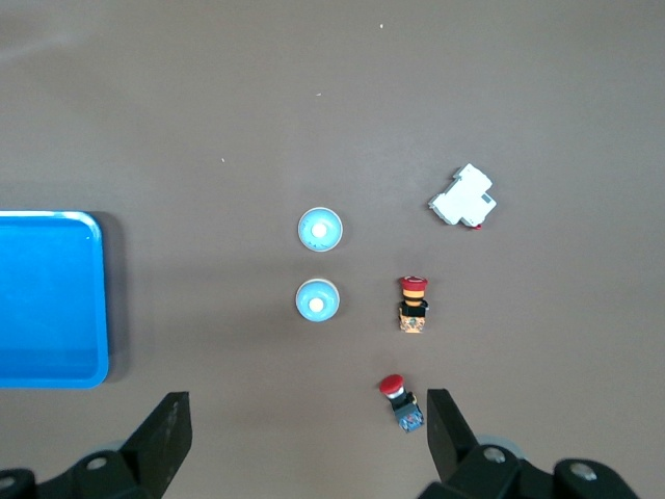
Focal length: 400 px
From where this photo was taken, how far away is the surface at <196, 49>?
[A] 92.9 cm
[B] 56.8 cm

[B] 56.8 cm

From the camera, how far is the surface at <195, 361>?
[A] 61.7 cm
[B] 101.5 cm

[A] 61.7 cm

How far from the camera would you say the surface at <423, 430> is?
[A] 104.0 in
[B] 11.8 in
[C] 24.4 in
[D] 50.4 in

[C] 24.4 in

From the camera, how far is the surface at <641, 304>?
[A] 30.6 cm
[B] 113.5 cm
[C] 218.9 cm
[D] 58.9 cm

[D] 58.9 cm

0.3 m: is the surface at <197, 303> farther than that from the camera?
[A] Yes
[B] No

[A] Yes

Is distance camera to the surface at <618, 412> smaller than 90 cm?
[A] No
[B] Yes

[B] Yes

